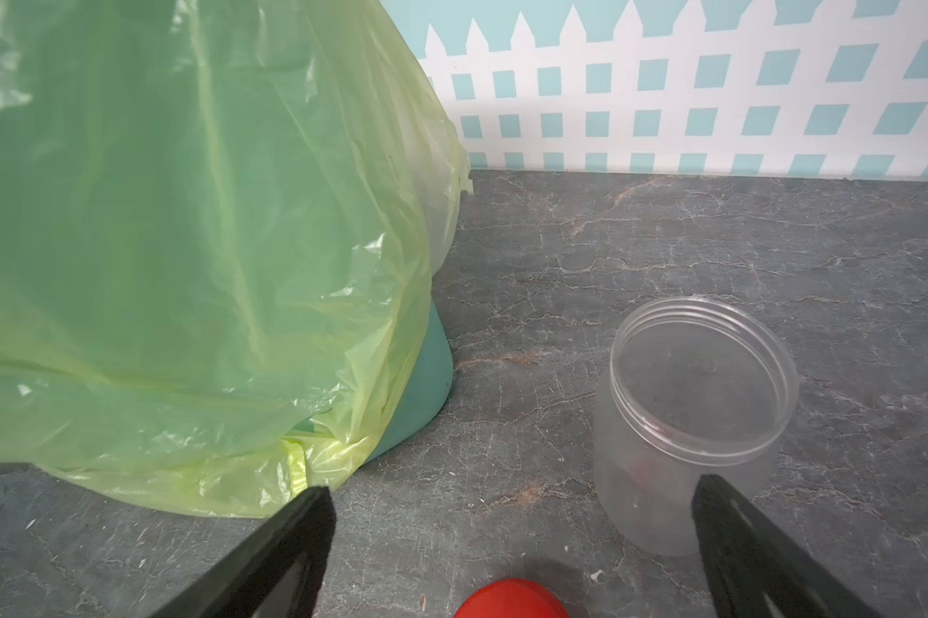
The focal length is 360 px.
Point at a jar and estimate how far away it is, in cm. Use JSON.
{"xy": [664, 435], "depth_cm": 12.4}
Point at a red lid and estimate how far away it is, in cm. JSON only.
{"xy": [511, 610], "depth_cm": 17.5}
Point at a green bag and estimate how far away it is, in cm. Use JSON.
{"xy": [233, 156], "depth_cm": 10.9}
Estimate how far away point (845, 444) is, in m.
0.224
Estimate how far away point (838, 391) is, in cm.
24.5
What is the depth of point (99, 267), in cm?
10.6
